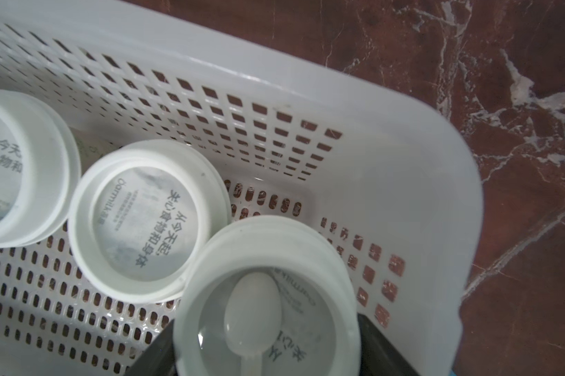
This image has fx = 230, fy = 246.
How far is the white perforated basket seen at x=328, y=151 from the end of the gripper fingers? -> From the end effector fingertips to the white perforated basket seen at x=328, y=151 it is 7.5 cm.
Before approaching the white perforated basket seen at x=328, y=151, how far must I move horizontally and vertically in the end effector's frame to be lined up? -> The sideways and vertical offset from the gripper's axis to the white perforated basket seen at x=328, y=151 is 2.6 cm to the right and 5.5 cm up.
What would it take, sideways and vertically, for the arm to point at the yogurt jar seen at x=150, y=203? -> The horizontal and vertical correction to target the yogurt jar seen at x=150, y=203 is 5.7 cm to the left and 3.6 cm up.
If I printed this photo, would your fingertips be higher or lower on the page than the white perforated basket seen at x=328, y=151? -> The fingertips are lower in the photo.
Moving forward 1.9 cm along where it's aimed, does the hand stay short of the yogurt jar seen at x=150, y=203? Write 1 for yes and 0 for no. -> 1
